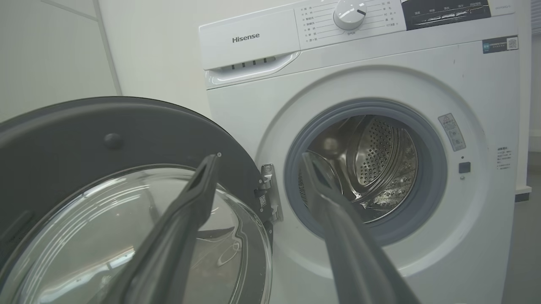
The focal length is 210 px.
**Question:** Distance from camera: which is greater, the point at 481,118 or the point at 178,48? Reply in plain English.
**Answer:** the point at 178,48

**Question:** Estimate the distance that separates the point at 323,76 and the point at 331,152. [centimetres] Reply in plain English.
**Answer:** The distance is about 47.5cm.

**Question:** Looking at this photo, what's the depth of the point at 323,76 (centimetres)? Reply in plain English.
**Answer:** The depth is 40.3cm.

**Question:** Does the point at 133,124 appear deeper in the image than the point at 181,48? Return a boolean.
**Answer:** False

